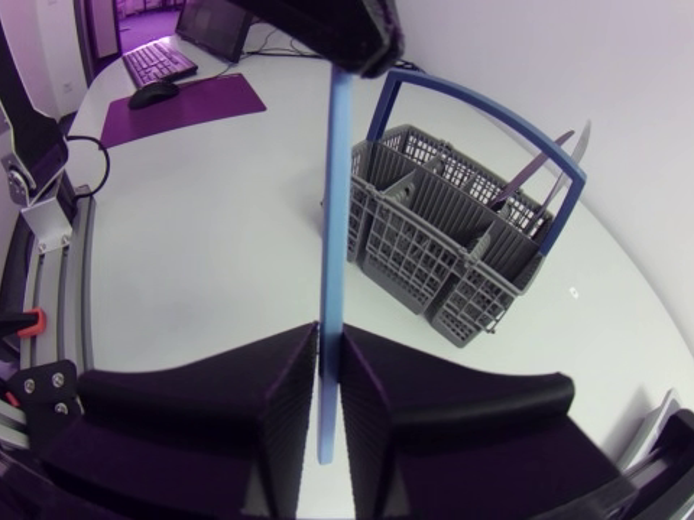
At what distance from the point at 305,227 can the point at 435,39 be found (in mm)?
790

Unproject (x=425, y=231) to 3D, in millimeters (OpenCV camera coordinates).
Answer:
(67, -24, 275)

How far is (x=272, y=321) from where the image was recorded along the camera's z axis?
0.329 m

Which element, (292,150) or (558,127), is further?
(558,127)

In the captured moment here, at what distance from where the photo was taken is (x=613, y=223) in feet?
1.750

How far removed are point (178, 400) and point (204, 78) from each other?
873 mm

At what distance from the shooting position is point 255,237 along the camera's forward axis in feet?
1.293

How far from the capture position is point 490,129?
708 millimetres

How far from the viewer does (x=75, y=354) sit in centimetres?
22.2

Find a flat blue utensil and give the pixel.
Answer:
(340, 217)

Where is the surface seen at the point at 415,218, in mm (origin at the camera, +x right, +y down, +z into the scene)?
(59, -35, 278)

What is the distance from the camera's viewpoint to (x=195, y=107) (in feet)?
1.918

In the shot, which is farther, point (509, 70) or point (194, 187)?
point (509, 70)

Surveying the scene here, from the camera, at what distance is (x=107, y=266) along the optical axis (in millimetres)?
330

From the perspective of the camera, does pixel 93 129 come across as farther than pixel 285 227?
Yes

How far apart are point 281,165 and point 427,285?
30.6cm

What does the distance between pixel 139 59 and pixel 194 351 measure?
97.3cm

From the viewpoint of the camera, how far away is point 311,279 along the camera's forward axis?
0.369 meters
